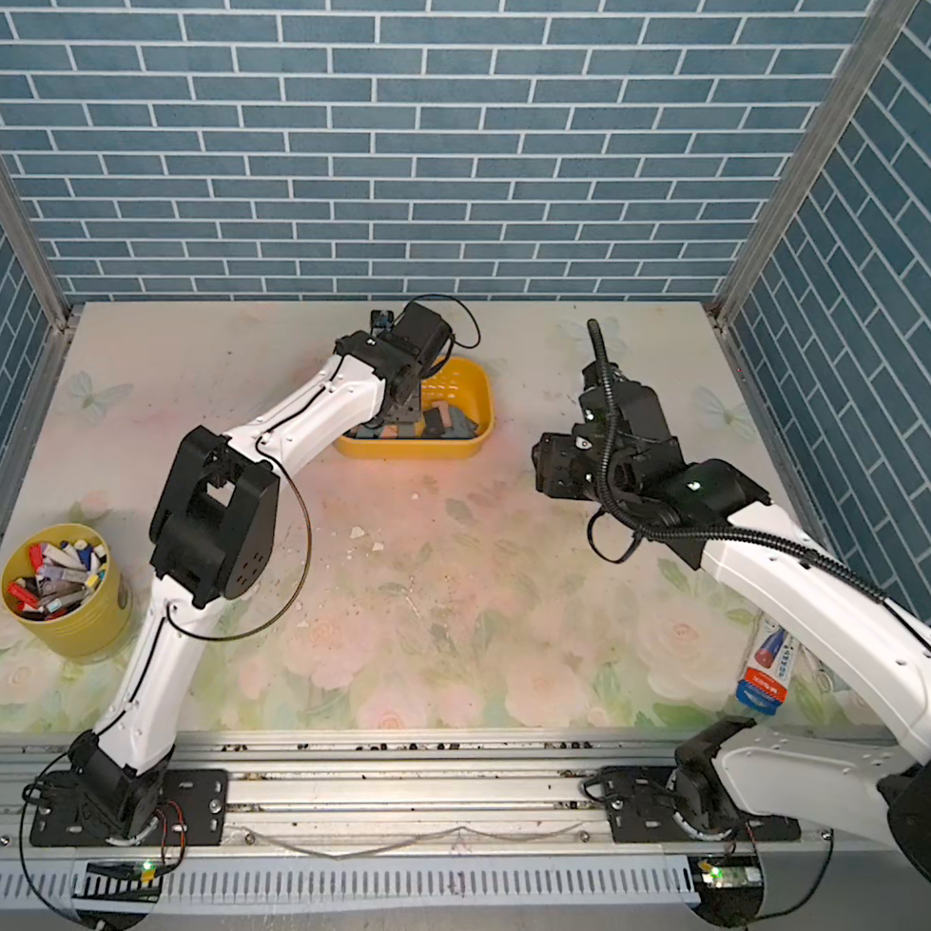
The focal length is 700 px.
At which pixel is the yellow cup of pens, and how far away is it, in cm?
(58, 581), 80.6 cm
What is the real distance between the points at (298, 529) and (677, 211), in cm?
77.3
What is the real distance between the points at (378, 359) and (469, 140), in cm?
45.8
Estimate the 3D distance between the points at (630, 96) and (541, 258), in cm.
29.5
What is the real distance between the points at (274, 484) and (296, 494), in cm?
2.5
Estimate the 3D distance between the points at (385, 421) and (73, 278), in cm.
67.5
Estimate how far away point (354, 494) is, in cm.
99.6
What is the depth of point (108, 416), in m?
1.091
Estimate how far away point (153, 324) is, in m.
1.214
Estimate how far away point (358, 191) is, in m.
1.083
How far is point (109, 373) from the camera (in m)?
1.140
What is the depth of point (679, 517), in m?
0.563
